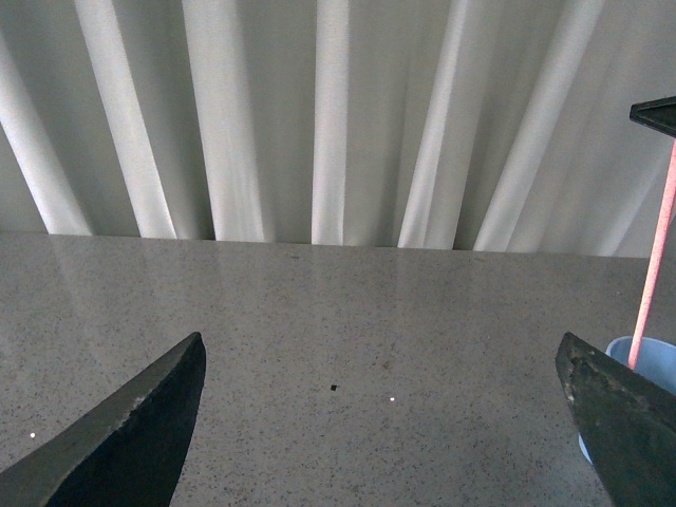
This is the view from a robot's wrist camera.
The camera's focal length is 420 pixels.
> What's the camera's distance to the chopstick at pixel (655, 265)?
28.6 cm
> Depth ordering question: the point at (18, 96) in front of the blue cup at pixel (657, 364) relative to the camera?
no
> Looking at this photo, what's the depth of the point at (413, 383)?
43.2 cm
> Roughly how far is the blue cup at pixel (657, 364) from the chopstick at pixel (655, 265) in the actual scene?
11.4 cm
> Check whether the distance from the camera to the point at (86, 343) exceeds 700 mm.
no
